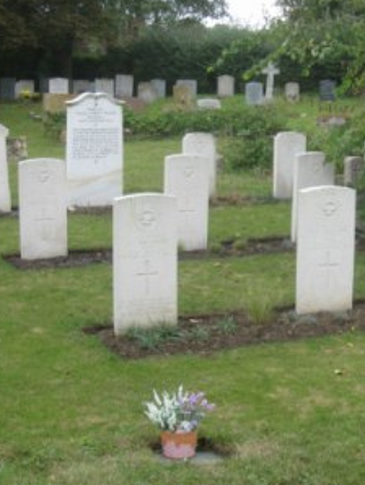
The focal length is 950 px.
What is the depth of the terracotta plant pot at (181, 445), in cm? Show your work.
Endpoints: (160, 445), (197, 445)
Actual size ~ 21.3 cm
Size in the image = 197 - 160 = 37 px
Distance = focal length * actual size / size in the image = 950 * 21.3 / 37 = 546.9 cm
